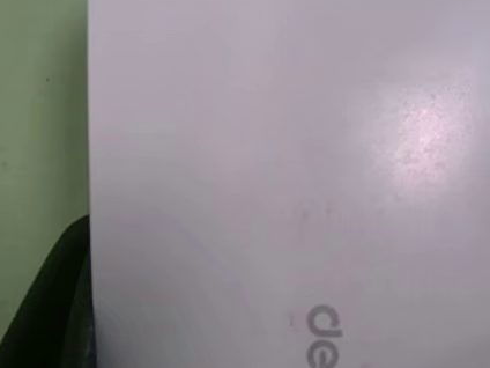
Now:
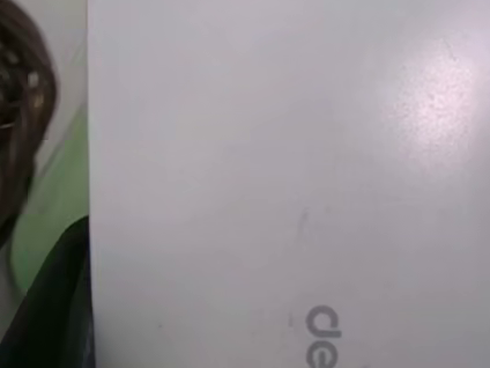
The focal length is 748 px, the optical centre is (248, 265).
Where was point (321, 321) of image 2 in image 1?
moved
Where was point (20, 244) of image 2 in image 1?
out of view
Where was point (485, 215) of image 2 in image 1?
moved
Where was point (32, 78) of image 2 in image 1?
out of view
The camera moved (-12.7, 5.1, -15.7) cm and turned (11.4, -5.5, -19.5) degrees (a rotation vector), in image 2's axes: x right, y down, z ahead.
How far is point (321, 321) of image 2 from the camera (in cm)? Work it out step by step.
Match in image 1: it moved, so can't triangulate
Estimated depth ≈ 10.8 cm
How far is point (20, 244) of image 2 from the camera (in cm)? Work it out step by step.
Match in image 1: out of view, so can't triangulate
Estimated depth ≈ 30.8 cm
